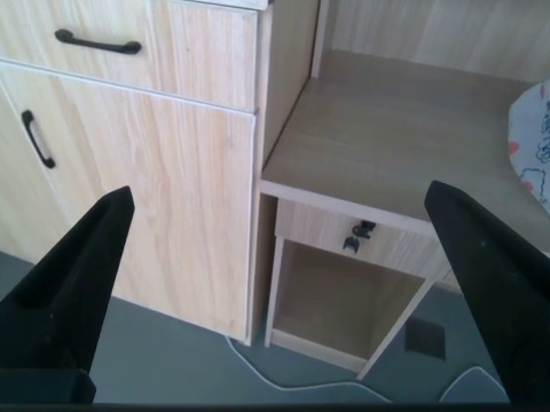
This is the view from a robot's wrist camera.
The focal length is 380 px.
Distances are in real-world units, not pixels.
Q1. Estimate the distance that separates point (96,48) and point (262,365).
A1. Roughly 822mm.

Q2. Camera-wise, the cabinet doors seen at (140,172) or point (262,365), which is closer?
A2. It's the cabinet doors seen at (140,172).

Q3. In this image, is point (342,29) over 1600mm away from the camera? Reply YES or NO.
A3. NO

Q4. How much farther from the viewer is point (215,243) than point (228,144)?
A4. Something like 163mm.

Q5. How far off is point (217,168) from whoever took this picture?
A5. 547mm from the camera.

